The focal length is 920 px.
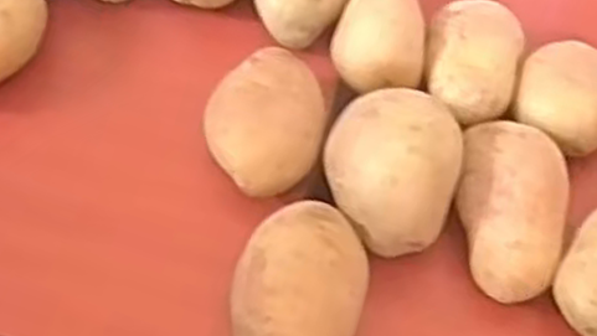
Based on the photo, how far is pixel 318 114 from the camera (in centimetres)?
43.9

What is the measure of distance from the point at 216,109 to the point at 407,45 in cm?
10.2

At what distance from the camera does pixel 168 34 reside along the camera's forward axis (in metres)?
0.513

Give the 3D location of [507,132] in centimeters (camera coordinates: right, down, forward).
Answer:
(9.8, -1.7, 43.3)

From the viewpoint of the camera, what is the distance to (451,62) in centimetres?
46.7

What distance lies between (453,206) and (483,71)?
0.075m

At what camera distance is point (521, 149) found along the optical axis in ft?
1.393

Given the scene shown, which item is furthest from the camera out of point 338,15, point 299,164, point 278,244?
point 338,15

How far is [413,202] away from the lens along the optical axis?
401mm

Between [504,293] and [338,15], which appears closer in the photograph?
[504,293]

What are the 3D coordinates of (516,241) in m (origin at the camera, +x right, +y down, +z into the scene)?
(0.096, 0.032, 0.406)

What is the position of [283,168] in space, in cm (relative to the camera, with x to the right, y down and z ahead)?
(-0.7, 0.0, 43.4)

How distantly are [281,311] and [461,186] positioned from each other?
11.0 centimetres

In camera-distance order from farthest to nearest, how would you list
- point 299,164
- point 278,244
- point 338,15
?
1. point 338,15
2. point 299,164
3. point 278,244

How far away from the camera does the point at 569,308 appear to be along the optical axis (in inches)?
15.83

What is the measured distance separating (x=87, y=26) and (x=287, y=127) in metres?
0.151

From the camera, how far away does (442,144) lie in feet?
1.330

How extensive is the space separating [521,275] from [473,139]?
69mm

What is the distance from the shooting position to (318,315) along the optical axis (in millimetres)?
379

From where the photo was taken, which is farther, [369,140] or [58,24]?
[58,24]

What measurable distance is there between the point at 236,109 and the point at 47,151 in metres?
0.121

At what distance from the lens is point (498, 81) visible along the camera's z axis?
46.3cm

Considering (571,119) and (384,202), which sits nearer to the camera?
(384,202)
